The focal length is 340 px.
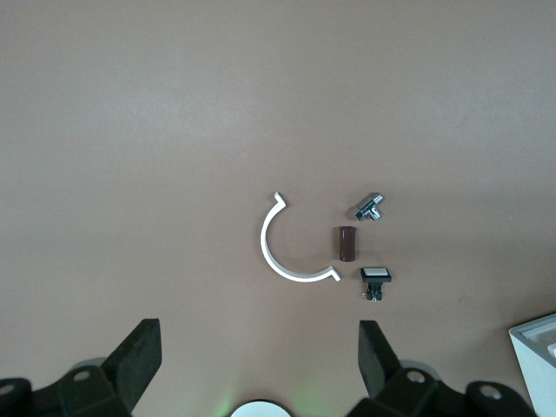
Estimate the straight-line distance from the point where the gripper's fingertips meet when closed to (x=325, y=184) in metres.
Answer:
0.475

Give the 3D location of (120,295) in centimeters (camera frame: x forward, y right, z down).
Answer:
(67.6, -32.4, 16.9)

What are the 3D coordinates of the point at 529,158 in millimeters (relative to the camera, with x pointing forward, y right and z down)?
(593, 442, -95)

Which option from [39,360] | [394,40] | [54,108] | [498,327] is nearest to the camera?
[394,40]

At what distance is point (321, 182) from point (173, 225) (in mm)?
292

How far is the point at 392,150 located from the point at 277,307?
368mm

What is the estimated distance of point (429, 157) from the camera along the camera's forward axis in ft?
1.967

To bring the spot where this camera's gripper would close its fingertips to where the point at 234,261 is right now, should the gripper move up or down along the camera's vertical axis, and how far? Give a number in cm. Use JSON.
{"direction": "down", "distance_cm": 3.2}

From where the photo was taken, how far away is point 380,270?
24.72 inches

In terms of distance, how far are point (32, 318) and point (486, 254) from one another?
917mm

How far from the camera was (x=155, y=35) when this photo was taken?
22.74 inches

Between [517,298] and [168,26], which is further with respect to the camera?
[517,298]

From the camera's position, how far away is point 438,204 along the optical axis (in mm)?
615

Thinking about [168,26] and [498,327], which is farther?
[498,327]

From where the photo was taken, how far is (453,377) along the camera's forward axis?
0.682 m

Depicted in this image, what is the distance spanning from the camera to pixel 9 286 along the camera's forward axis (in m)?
0.681

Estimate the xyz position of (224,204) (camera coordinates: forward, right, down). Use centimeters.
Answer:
(63.1, -10.5, -1.4)

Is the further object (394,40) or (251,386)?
(251,386)

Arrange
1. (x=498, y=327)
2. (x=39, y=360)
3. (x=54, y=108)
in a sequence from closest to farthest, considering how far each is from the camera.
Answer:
(x=54, y=108)
(x=498, y=327)
(x=39, y=360)

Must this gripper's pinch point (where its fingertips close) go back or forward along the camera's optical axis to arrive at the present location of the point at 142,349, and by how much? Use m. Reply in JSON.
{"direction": "back", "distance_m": 0.033}

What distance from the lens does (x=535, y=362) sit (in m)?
0.586

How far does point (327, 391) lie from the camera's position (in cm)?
69.9

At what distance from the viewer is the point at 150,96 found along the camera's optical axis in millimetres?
598

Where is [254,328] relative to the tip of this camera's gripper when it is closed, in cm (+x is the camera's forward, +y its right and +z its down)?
(51.4, -4.2, 17.3)

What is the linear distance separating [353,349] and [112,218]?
1.777 feet

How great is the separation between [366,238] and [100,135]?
1.733ft

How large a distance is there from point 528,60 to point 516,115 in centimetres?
9.0
